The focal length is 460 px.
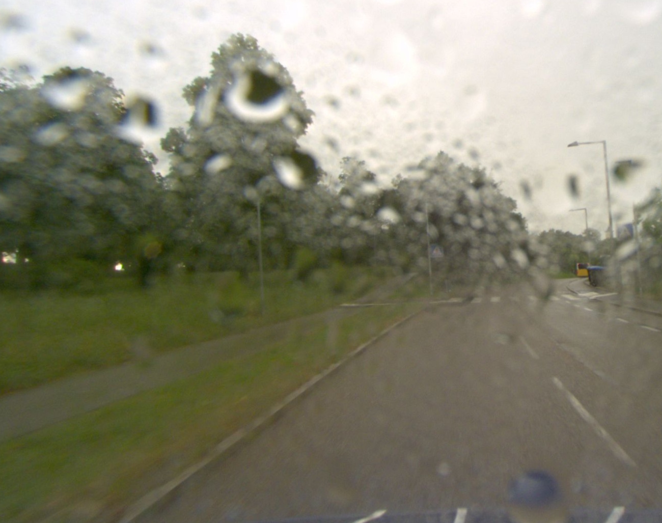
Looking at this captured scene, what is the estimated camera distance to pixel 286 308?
19.3 m

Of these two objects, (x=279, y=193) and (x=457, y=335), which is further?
(x=279, y=193)

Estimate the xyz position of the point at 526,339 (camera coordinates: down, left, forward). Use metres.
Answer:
(1.87, -4.62, 10.20)

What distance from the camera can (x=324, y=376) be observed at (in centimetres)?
758

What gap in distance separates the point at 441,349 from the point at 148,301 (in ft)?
39.7

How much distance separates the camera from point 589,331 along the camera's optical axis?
1082 cm

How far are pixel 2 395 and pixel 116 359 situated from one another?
257cm

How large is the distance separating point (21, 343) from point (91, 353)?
1097mm

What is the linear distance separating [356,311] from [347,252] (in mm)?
32469

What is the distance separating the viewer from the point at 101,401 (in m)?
7.88

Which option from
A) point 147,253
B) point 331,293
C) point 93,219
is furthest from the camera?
point 147,253

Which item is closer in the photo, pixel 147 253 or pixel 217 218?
pixel 217 218

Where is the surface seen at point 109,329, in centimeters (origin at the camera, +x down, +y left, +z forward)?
(158, 477, 1249)

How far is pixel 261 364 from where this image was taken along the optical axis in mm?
8765

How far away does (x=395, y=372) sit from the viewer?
7990 millimetres

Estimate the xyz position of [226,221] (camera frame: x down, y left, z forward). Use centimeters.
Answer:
(-228, 554, 3007)

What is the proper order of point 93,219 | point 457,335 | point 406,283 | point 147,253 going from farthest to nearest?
point 147,253
point 406,283
point 93,219
point 457,335

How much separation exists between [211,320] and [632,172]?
17770 millimetres

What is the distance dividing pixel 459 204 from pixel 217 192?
829 inches

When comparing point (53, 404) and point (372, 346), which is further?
point (372, 346)

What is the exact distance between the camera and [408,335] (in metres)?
12.4

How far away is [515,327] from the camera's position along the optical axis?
12.4 metres

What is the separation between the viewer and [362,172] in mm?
65858
